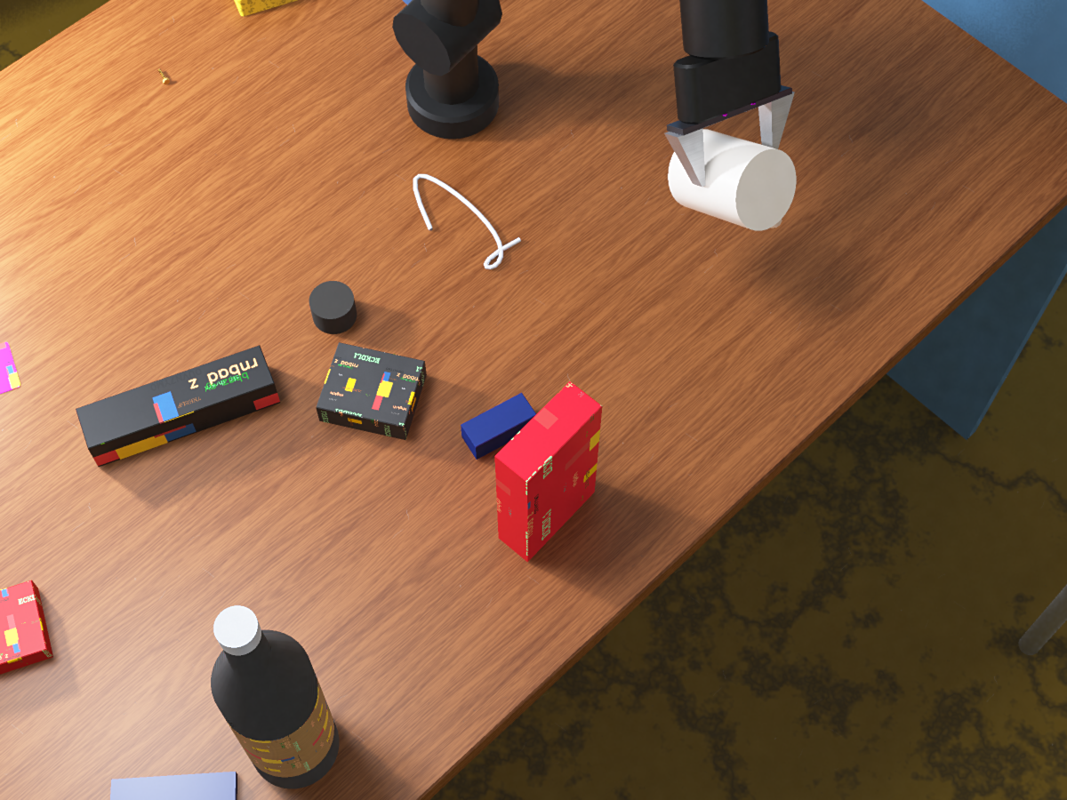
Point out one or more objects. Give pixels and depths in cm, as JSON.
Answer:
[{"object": "box", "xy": [177, 406], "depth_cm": 142.4}, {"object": "cap", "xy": [332, 307], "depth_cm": 148.7}]

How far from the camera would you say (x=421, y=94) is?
1.602m

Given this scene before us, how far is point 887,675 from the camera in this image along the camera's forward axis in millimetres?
2059

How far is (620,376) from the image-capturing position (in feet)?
4.877

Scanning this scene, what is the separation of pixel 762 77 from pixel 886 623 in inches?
38.74

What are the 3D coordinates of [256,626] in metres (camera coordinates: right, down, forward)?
(-0.189, 0.155, 1.052)

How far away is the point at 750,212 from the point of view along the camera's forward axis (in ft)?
4.452

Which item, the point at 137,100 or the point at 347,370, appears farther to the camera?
the point at 137,100

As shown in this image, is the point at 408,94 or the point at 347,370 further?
the point at 408,94

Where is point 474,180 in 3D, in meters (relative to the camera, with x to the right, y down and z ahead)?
(-0.061, -0.227, 1.594)

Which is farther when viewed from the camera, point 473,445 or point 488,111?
point 488,111

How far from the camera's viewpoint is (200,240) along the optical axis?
5.112 ft

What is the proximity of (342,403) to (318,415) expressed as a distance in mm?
30

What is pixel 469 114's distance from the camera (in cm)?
159.0

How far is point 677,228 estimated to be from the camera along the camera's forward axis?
1.567 meters

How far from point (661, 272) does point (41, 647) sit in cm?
68.4

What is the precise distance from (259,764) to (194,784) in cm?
8.4

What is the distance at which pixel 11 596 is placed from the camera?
1357 mm
